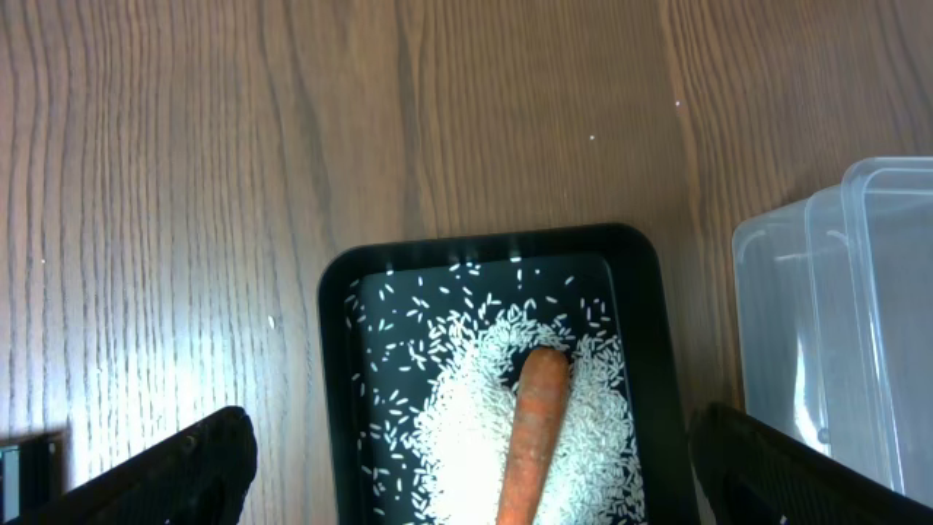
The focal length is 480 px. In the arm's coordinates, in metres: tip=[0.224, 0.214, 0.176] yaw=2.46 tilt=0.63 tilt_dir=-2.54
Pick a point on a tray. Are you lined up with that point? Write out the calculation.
Tray: pixel (338, 381)
Going straight down, the gripper lands at: (402, 366)
Gap right in the picture ≈ -0.036 m
Gap up in the picture ≈ -0.007 m
Picture right, in the arm's axes = (cos(yaw), sin(yaw)) = (cos(2.46), sin(2.46)) = (-0.777, 0.630)
Picture up, in the arm's axes = (-sin(yaw), cos(yaw)) = (-0.630, -0.777)
Move = gap right * picture right + gap up * picture up = -0.036 * (-0.777, 0.630) + (-0.007) * (-0.630, -0.777) = (0.032, -0.017) m
Goal = tip + move = (0.224, 0.214) + (0.032, -0.017) = (0.256, 0.197) m
Length of the move = sqrt(0.032^2 + (-0.017)^2) = 0.036 m
Lined up (within 0.02 m)? 0.036 >= 0.02, so no
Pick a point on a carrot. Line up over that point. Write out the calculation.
Carrot: pixel (535, 429)
Going straight down, the gripper lands at: (402, 366)
Gap right in the picture ≈ 0.071 m
Gap up in the picture ≈ -0.032 m
Picture right, in the arm's axes = (cos(yaw), sin(yaw)) = (cos(2.46), sin(2.46)) = (-0.777, 0.630)
Picture up, in the arm's axes = (-sin(yaw), cos(yaw)) = (-0.630, -0.777)
Move = gap right * picture right + gap up * picture up = 0.071 * (-0.777, 0.630) + (-0.032) * (-0.630, -0.777) = (-0.035, 0.070) m
Goal = tip + move = (0.224, 0.214) + (-0.035, 0.070) = (0.189, 0.284) m
Length of the move = sqrt((-0.035)^2 + 0.070^2) = 0.078 m
Lined up before moving (within 0.02 m)? 0.078 >= 0.02, so no
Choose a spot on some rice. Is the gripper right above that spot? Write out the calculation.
Rice: pixel (467, 436)
Going straight down, the gripper lands at: (402, 366)
Gap right in the picture ≈ 0.038 m
Gap up in the picture ≈ -0.040 m
Picture right, in the arm's axes = (cos(yaw), sin(yaw)) = (cos(2.46), sin(2.46)) = (-0.777, 0.630)
Picture up, in the arm's axes = (-sin(yaw), cos(yaw)) = (-0.630, -0.777)
Move = gap right * picture right + gap up * picture up = 0.038 * (-0.777, 0.630) + (-0.040) * (-0.630, -0.777) = (-0.004, 0.055) m
Goal = tip + move = (0.224, 0.214) + (-0.004, 0.055) = (0.220, 0.269) m
Length of the move = sqrt((-0.004)^2 + 0.055^2) = 0.055 m
Lined up (within 0.02 m)? 0.055 >= 0.02, so no
